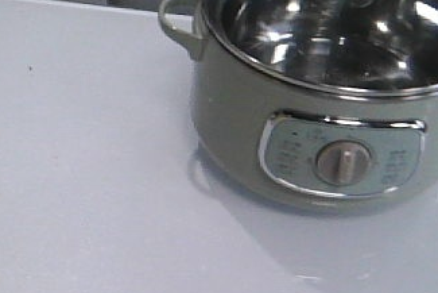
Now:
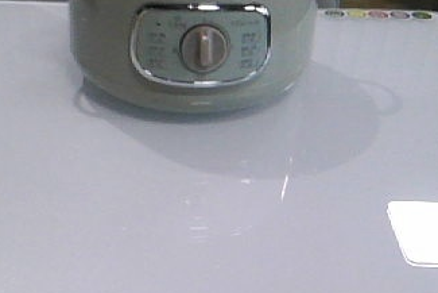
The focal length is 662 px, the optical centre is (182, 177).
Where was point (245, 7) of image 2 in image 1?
[399, 124]
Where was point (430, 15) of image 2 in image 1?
out of view
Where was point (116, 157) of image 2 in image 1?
[230, 260]
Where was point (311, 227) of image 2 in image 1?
out of view
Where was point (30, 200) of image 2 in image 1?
out of view
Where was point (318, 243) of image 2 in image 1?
out of view
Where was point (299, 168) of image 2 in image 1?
out of view
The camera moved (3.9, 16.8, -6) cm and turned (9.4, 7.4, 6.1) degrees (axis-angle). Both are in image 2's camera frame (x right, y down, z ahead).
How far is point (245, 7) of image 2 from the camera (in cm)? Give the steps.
Match in image 1: (399, 124)
Lens distortion: small
Without the rotation = (399, 124) rotated by (-9.4, -7.4, -6.1) degrees = (306, 215)
Disparity in y = 215 - 7 = 208 px
Pixels from centre = 215 - 177 = 38 px
Depth = (focal length * move down - pixels from centre * move ahead) / disparity = (662 * 16.8 - 38 * (-6)) / 208 = (11121.6 - (-228)) / 208 = 11349.6 / 208 = 54.6 cm
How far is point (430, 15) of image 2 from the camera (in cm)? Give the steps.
Match in image 1: out of view, so can't triangulate
Estimated depth: about 85.9 cm
